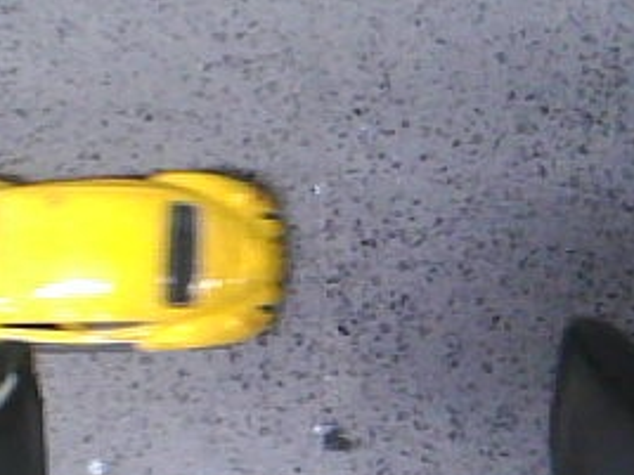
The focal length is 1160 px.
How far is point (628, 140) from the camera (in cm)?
30.8
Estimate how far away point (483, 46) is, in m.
0.320
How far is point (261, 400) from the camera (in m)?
0.304
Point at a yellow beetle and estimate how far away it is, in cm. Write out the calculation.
Pixel: (166, 258)
Edge pixels: (79, 180), (82, 345)
Size in the image = √((82 - 79)² + (345 - 180)²) = 165 px
Actual size ≈ 4.2 cm
Depth = focal length · actual size / size in the image = 1160 · 4.2 / 165 = 29.5 cm
